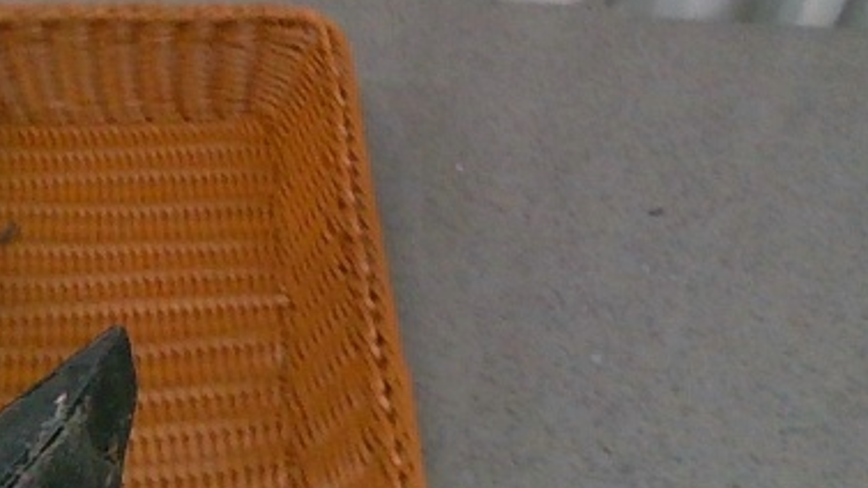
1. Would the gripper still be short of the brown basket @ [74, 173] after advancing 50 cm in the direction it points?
No
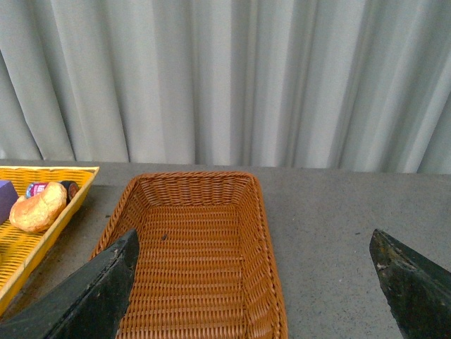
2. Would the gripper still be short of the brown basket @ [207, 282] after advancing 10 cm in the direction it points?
Yes
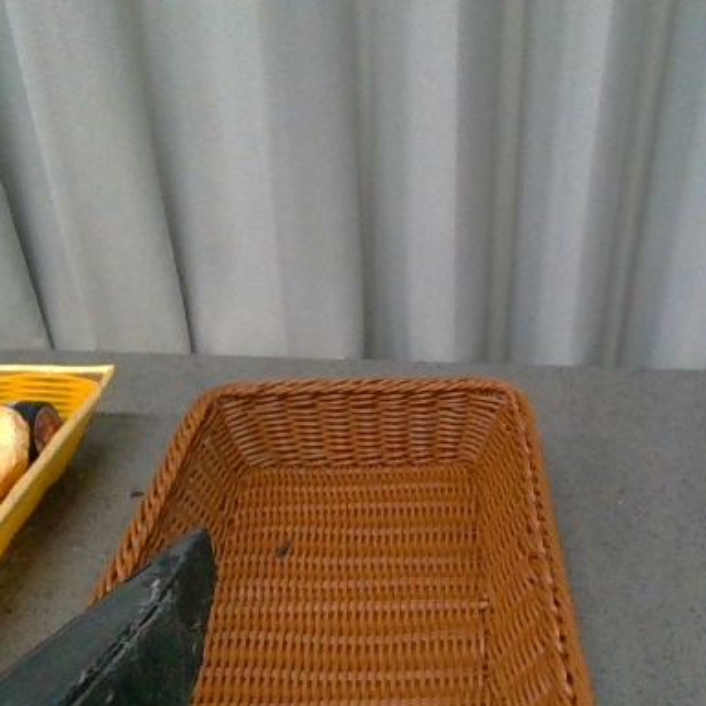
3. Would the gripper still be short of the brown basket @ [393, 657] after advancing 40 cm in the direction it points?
No
